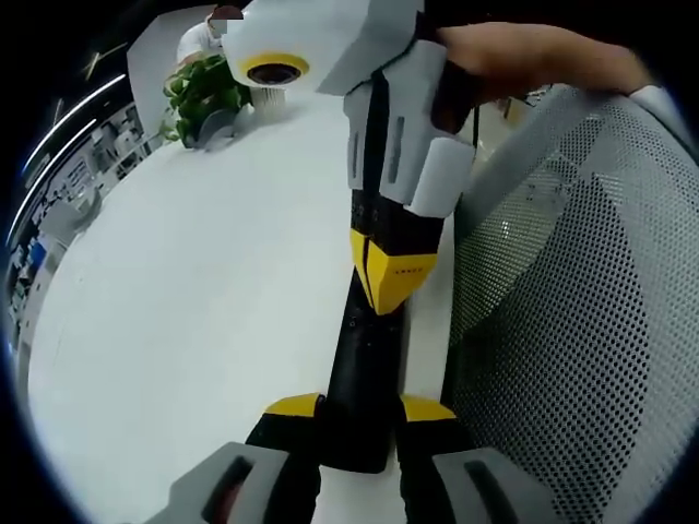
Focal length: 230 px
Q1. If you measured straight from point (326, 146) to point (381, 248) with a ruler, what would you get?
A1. 29.5 cm

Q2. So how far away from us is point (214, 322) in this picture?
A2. 15.0 cm

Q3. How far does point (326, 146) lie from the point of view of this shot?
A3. 31.5 cm

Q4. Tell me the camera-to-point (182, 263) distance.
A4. 18.5 cm

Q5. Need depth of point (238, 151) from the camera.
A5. 34.1 cm

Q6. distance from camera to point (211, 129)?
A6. 33.7 cm

